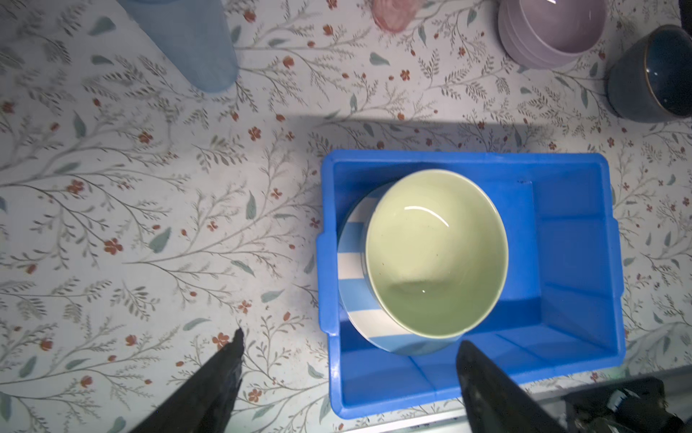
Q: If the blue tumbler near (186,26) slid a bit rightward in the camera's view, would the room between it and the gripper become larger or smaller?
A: smaller
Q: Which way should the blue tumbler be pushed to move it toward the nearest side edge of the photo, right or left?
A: left
